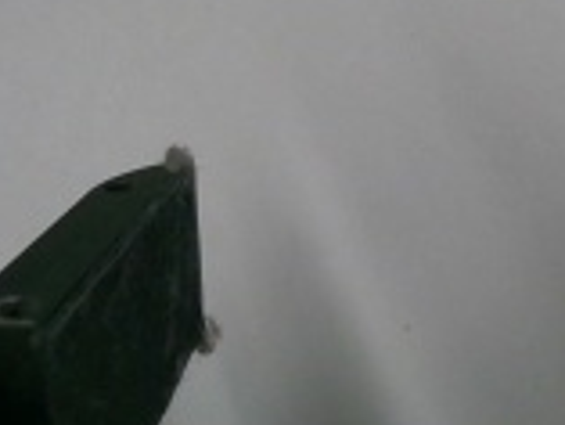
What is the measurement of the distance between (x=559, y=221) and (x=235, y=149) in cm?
6.0

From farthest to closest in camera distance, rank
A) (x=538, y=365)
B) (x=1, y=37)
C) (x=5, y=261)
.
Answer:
(x=1, y=37), (x=5, y=261), (x=538, y=365)

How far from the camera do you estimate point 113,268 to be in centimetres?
7.5

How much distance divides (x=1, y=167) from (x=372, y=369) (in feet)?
0.264

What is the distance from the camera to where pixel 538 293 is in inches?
4.84

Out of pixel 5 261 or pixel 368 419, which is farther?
pixel 5 261

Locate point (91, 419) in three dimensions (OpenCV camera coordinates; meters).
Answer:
(-0.016, 0.017, 0.072)

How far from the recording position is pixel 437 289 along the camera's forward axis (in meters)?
0.127

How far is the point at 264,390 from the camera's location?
0.127 m

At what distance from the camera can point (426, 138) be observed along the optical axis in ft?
0.456

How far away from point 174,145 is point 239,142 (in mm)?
12

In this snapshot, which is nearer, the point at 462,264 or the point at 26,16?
the point at 462,264

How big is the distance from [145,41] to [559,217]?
0.089 meters

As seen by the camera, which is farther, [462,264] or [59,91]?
[59,91]

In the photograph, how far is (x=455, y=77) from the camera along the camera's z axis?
5.62 inches

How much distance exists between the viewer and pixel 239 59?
155 mm

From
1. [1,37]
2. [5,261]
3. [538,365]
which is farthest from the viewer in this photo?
[1,37]

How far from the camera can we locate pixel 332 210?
13.7 cm

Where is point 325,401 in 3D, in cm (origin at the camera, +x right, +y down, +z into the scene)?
(0.7, 2.9, 12.5)

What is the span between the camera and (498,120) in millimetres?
137

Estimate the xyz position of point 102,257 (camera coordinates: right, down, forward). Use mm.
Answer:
(-16, 4, 74)

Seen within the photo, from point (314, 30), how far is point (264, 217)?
0.133 ft
